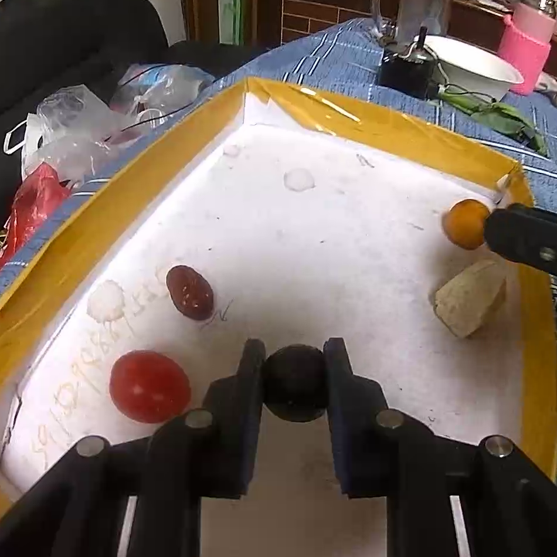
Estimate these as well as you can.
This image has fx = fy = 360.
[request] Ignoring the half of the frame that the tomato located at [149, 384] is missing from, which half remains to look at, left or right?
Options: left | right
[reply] left
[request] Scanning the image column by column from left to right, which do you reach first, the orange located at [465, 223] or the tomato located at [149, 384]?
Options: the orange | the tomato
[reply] the tomato
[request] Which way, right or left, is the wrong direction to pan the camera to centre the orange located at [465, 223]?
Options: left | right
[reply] left
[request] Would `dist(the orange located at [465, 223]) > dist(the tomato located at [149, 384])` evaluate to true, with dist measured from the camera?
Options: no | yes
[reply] yes
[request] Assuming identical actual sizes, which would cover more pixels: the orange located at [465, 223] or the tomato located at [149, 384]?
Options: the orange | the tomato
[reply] the tomato
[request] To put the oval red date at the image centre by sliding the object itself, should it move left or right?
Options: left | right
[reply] right
